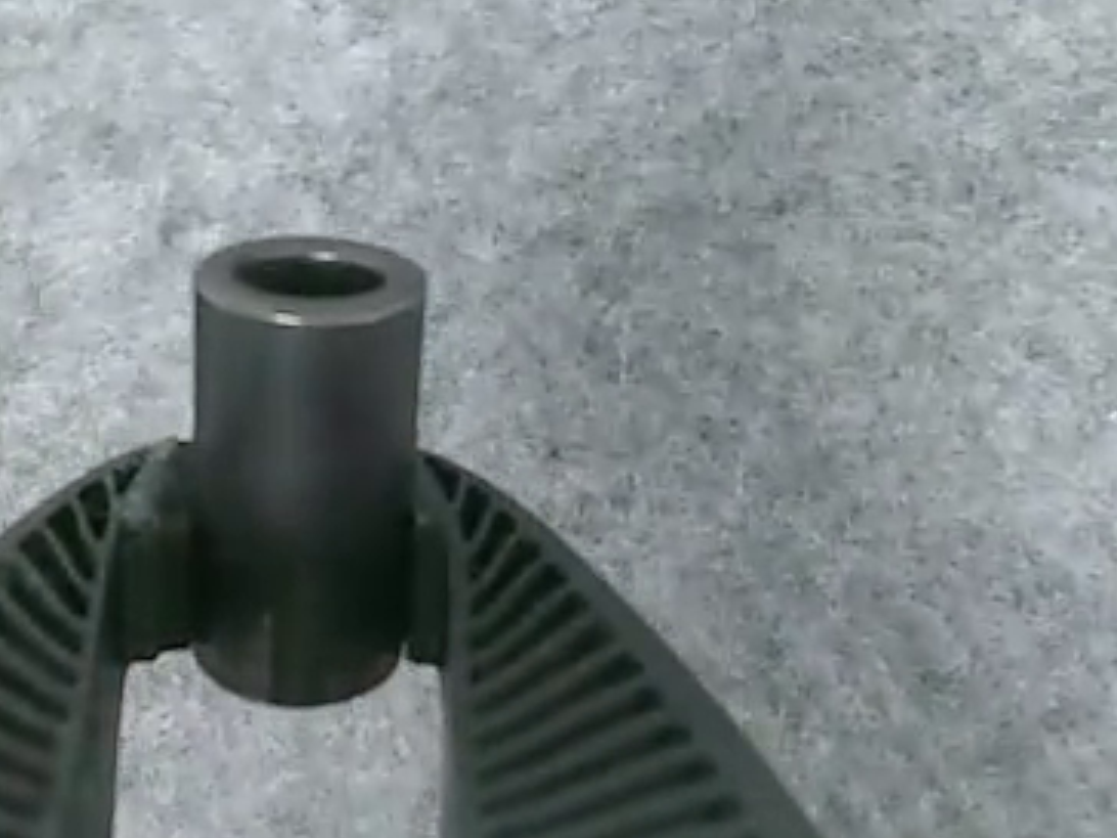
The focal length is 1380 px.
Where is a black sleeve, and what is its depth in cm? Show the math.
Location: (305, 412)
Edge pixels: (302, 705), (311, 238)
Span in pixels = √((311 - 302)² + (705 - 238)²) = 467 px
Real span ≈ 4.1 cm
Depth = focal length · real span / span in pixels = 1380 · 4.1 / 467 = 12.1 cm
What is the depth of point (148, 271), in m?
0.257
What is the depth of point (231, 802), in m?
0.219
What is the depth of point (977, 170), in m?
0.232
